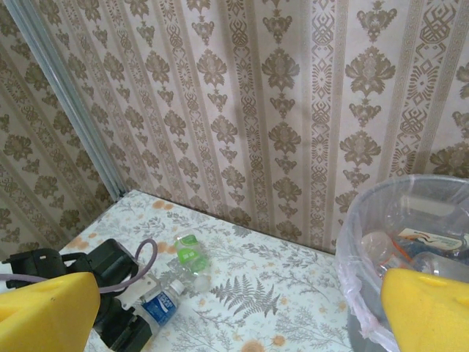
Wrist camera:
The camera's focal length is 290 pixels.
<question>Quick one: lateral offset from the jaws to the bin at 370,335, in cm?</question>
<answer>Right: 17 centimeters.</answer>
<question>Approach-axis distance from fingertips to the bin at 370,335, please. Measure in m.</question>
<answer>Roughly 0.16 meters.</answer>
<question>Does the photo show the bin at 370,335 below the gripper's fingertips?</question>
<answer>Yes.</answer>
